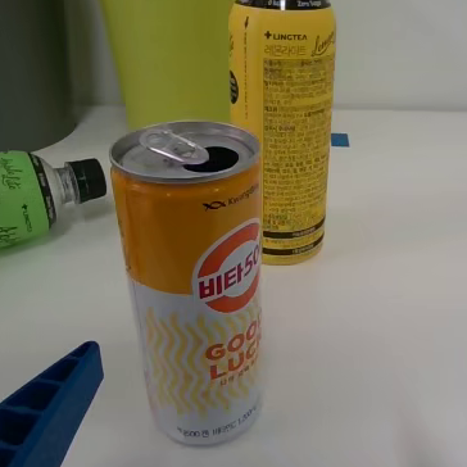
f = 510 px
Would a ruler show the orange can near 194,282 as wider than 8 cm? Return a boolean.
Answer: false
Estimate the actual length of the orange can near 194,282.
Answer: about 14.0 cm
